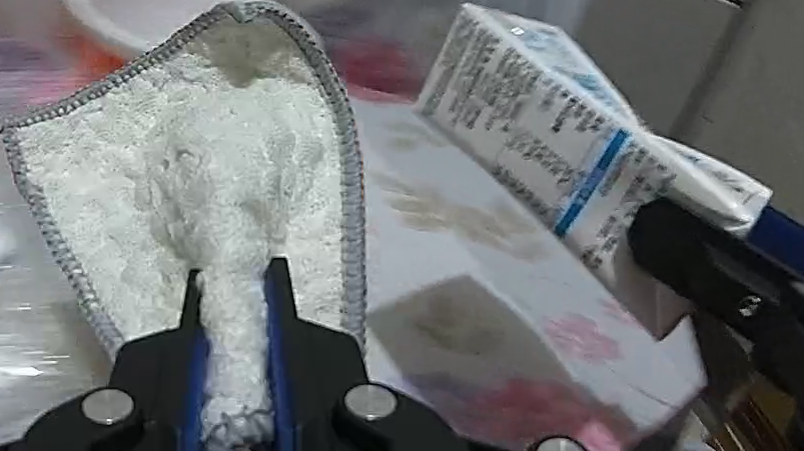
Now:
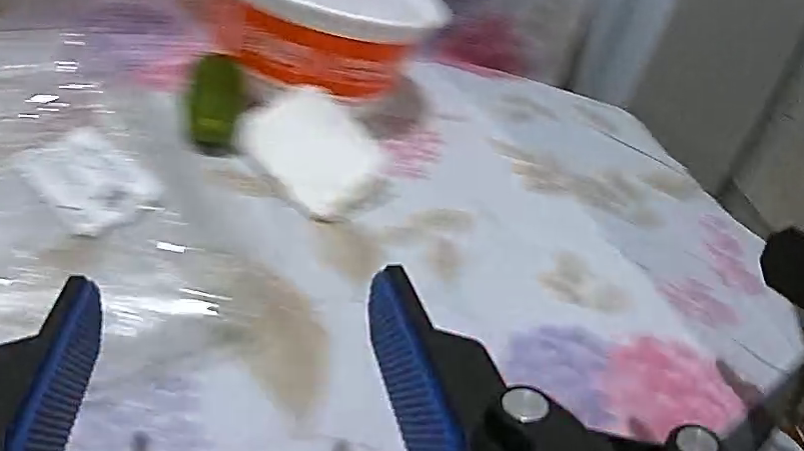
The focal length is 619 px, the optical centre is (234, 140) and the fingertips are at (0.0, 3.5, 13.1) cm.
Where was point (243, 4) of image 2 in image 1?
[98, 47]
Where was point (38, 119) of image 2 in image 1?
out of view
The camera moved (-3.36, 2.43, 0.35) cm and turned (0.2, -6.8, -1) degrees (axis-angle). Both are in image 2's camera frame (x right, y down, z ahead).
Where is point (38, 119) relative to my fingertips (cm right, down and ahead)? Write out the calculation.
Match in image 1: out of view, so can't triangulate
Estimated depth ≈ 30.7 cm
Right of the camera ≈ -10.1 cm
Down from the camera ≈ -1.1 cm
Offset = (right, down, depth) - fingertips = (-10.1, -1.1, 30.7) - (0.0, 3.5, 13.1) = (-10.1, -4.6, 17.6) cm
If I closed now, would that point be between the fingertips? no
